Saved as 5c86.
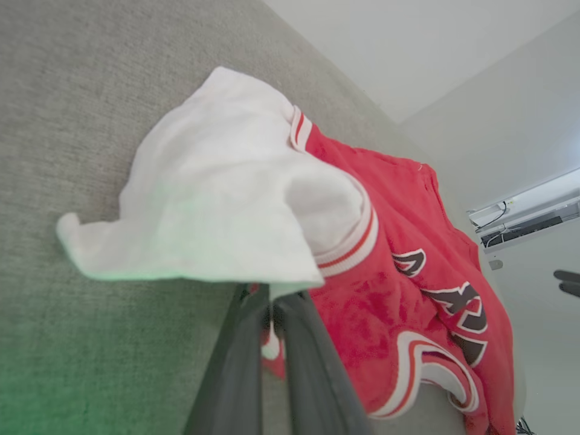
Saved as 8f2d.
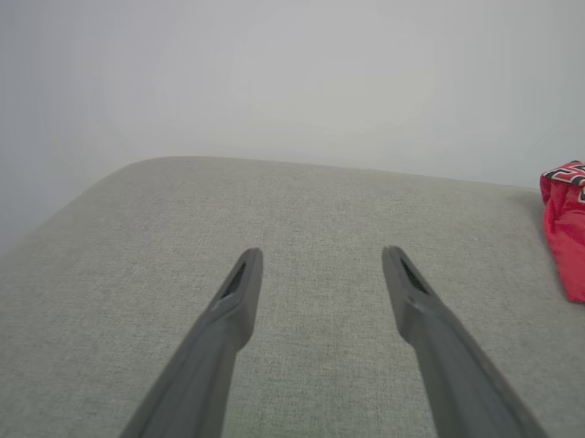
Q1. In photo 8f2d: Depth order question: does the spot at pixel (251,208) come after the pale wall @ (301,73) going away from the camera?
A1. no

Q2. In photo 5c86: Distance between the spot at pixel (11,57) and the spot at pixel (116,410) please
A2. approx. 12.4 cm

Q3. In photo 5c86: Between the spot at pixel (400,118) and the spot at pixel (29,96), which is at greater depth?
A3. the spot at pixel (400,118)

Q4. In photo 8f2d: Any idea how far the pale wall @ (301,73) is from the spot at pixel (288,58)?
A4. approx. 3.1 cm

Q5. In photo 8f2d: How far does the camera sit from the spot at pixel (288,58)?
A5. approx. 48.2 cm

